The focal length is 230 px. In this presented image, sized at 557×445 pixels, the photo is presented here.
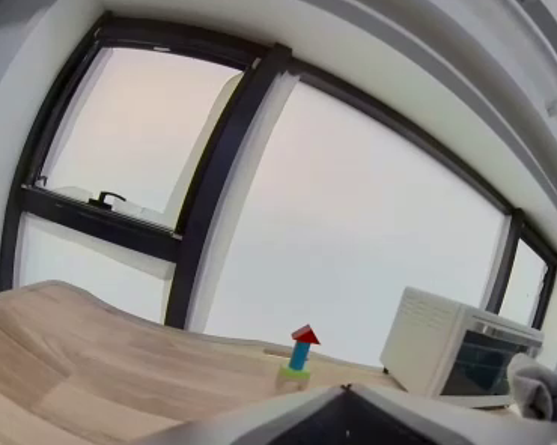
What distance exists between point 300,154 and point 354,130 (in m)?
0.28

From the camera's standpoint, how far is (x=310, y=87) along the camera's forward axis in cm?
97.9

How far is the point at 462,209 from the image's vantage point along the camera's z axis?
1.01 metres

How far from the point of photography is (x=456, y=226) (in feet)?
3.25

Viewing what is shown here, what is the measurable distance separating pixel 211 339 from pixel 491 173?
1490 mm

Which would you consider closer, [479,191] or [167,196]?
[167,196]

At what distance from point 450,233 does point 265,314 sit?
1.02m

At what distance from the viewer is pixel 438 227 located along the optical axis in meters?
0.98

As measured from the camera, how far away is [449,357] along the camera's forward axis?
1.023 feet

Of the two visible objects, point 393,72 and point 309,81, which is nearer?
point 393,72

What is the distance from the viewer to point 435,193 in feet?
3.25

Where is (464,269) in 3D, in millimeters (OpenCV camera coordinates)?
(1029, 223, 977)

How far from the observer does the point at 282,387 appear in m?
0.36

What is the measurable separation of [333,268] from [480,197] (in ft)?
3.40

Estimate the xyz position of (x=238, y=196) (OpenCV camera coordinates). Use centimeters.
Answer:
(-15.4, -10.3, 91.5)

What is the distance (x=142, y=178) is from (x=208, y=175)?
0.31 metres

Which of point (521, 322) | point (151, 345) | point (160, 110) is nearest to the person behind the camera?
point (151, 345)

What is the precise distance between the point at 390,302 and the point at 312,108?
3.101 feet

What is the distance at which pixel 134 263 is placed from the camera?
2.674ft

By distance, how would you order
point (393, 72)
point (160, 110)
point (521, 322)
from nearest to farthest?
point (393, 72)
point (160, 110)
point (521, 322)

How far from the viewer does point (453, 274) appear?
3.171 ft

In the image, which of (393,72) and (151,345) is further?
(393,72)

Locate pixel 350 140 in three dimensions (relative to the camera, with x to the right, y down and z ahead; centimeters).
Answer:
(29.8, -37.2, 97.5)
